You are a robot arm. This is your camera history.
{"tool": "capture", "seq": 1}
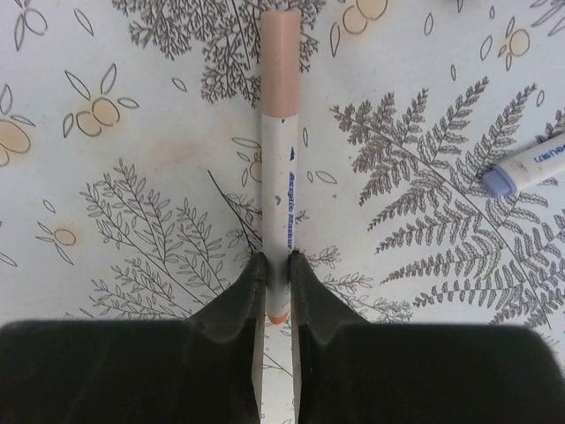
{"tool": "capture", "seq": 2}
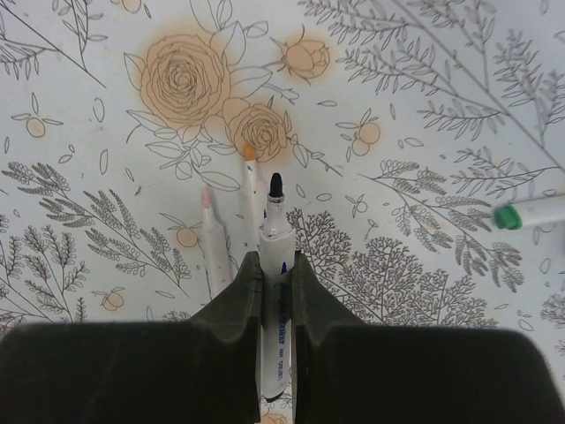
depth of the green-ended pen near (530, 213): 16.6 cm.
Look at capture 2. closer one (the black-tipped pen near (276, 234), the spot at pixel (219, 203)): The black-tipped pen near (276, 234).
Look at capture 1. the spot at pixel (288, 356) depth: 18.0 cm.
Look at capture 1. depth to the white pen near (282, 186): 12.6 cm.
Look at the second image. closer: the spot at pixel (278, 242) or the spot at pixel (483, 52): The spot at pixel (278, 242).
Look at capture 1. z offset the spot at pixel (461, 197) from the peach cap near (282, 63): 3.4 cm.
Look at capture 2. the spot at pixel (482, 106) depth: 15.8 cm.
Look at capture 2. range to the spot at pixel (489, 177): 16.9 cm.
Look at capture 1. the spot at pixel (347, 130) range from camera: 12.6 cm.
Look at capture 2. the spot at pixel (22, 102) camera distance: 16.2 cm.
